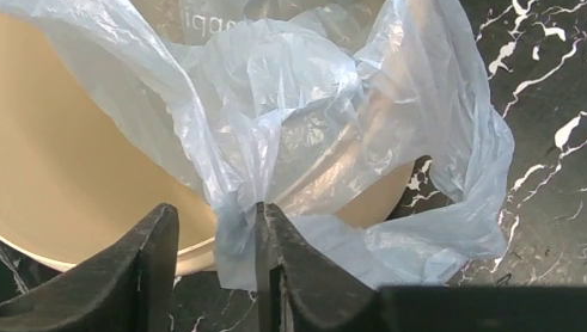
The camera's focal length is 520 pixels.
- point (140,111) depth (from camera): 18.0 cm.
- lens-to-point (110,302) distance: 7.6 cm.
- camera-to-point (227,105) distance: 17.1 cm.
- farther from camera (point (294,275) vs point (120,93)): Point (120,93).
- point (28,55) or point (280,160) in front: Point (280,160).
- real distance point (280,160) to point (140,111): 5.4 cm.
